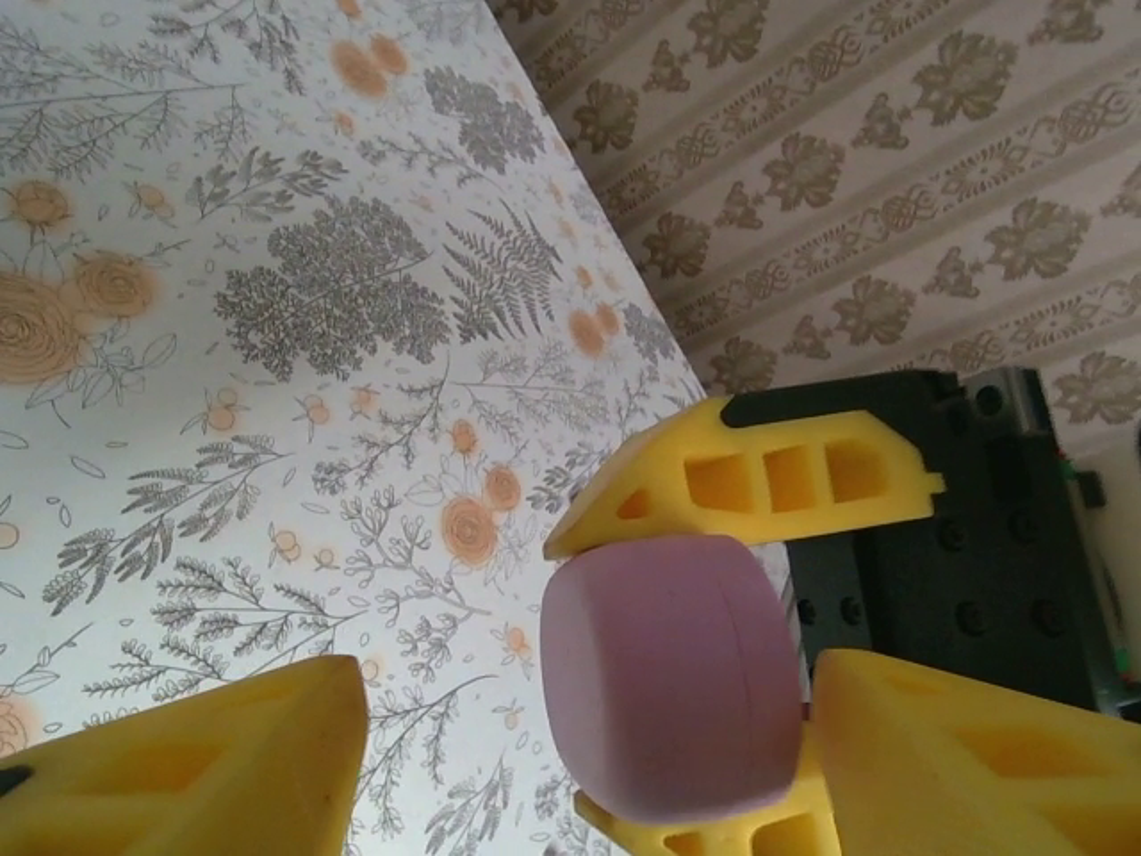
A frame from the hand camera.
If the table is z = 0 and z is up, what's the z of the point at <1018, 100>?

about 31.6 cm

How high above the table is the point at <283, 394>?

about 0.0 cm

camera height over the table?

about 28.9 cm

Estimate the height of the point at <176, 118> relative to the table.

about 0.0 cm

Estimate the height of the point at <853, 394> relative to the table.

about 25.5 cm

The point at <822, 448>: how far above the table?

about 24.9 cm

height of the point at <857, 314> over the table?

about 14.4 cm

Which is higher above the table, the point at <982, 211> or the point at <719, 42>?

the point at <982, 211>

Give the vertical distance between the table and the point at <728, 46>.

about 14.8 cm

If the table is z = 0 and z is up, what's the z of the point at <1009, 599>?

about 26.4 cm

